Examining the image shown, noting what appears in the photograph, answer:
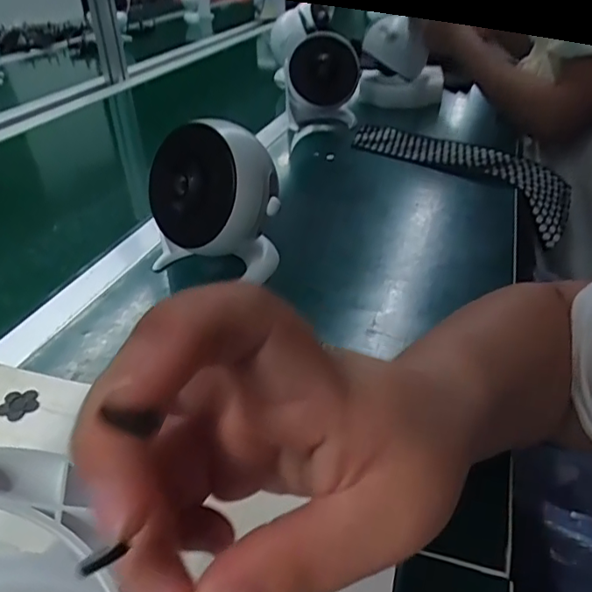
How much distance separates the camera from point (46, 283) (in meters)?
0.54

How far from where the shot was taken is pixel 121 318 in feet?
1.53

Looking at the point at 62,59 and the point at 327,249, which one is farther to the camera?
the point at 62,59

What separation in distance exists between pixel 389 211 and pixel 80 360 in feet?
1.18

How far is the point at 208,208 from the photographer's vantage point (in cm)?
46.4

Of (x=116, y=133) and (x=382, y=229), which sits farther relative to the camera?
(x=116, y=133)

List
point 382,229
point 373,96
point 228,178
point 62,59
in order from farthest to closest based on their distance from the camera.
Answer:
point 62,59 → point 373,96 → point 382,229 → point 228,178

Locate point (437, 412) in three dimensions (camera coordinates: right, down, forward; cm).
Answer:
(4.1, 3.4, 16.1)

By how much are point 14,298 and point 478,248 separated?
43.8 centimetres

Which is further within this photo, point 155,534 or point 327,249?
point 327,249

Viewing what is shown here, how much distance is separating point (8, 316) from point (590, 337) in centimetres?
44.8

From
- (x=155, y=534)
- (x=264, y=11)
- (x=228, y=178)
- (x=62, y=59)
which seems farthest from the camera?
(x=264, y=11)

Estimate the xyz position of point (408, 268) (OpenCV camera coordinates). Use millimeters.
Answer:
(104, -25, 510)

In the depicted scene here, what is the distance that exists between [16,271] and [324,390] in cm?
50.3

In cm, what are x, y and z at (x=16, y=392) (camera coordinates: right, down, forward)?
(-19.4, 6.7, 38.5)

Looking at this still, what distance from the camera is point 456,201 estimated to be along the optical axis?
633mm

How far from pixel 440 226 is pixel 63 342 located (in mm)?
375

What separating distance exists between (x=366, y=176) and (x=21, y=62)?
143.6cm

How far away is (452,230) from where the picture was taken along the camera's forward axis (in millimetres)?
563

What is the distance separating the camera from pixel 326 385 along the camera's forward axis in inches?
5.04

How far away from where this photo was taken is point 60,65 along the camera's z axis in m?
1.70

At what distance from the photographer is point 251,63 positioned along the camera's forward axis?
6.909 ft

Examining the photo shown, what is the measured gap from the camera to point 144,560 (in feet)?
0.41
